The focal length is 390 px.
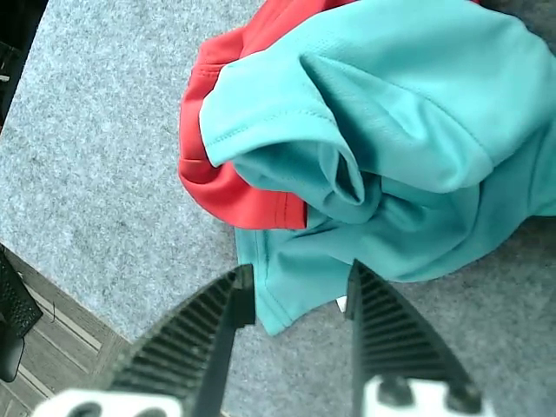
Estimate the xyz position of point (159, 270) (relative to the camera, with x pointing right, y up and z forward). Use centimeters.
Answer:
(-8.9, -4.6, 29.6)

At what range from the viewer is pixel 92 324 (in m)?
1.193

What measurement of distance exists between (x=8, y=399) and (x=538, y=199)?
164.0 cm

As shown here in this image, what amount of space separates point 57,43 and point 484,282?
1.219 feet

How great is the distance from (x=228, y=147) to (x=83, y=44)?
0.796ft

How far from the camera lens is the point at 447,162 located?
156 millimetres

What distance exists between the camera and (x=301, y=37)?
0.522 feet

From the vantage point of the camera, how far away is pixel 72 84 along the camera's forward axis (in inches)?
12.89

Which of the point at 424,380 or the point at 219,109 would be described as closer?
the point at 424,380

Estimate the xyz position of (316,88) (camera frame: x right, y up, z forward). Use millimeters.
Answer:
(15, 45, 146)

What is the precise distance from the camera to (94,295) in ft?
1.038

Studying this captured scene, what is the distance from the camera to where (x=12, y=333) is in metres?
1.262

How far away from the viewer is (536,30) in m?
0.217

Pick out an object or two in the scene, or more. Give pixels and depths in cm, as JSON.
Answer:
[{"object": "teal shirt", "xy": [391, 130], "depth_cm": 15.4}, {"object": "red shirt", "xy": [244, 186], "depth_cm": 22.8}]

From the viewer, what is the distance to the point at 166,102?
29.7 cm

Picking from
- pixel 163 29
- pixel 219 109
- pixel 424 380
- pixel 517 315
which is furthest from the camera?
pixel 163 29

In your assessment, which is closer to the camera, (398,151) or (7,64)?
(398,151)

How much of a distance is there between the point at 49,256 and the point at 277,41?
27.7 centimetres
